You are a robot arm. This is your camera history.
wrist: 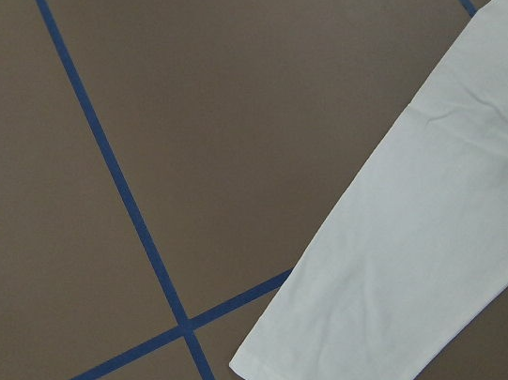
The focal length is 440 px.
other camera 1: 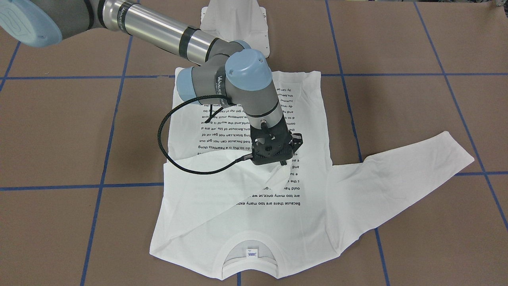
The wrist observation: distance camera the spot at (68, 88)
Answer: Approximately 17.1 inches.
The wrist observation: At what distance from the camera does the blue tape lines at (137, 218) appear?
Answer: 15.9 inches.
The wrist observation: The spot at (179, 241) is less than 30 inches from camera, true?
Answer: Yes
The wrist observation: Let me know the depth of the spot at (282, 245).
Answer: Somewhere near 15.7 inches.
